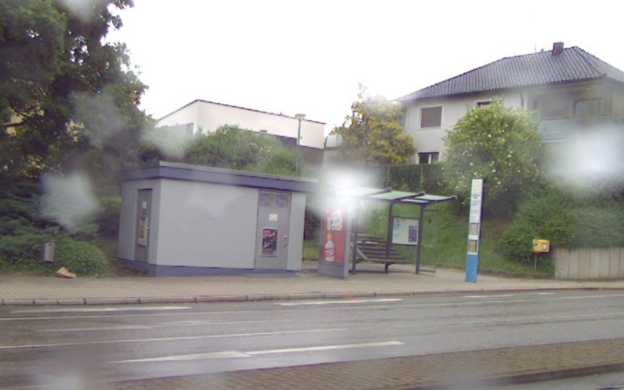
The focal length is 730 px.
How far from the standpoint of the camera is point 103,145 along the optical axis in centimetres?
2346

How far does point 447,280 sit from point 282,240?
5.52m

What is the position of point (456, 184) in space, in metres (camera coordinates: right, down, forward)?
(6.12, -0.37, 32.69)

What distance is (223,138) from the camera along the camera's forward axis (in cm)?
3899

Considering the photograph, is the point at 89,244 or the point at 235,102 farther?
the point at 235,102

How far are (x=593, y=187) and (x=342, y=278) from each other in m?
12.9

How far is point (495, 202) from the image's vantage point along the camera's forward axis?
33.4 metres

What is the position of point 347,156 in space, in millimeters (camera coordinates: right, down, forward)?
(2127, -2339, 48128)

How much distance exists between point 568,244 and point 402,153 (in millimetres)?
19356

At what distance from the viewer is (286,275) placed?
22.8 metres

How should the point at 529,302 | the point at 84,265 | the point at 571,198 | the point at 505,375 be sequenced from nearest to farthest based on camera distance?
the point at 505,375 → the point at 529,302 → the point at 84,265 → the point at 571,198

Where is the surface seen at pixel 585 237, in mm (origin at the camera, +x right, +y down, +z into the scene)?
(10535, 1644, 29867)

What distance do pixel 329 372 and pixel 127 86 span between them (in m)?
19.9

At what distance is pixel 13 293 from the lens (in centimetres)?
1563

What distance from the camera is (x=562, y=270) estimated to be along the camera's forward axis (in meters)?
29.5

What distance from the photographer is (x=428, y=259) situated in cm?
3197

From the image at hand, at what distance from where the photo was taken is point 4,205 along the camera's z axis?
21918 mm

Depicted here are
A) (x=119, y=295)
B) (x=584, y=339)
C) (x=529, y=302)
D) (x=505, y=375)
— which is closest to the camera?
(x=505, y=375)

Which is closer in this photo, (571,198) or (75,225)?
(75,225)

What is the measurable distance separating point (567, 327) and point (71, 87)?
58.2ft

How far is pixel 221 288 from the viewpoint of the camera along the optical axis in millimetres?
19052

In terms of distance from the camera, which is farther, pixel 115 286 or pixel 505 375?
pixel 115 286

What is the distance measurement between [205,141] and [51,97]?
1365 centimetres
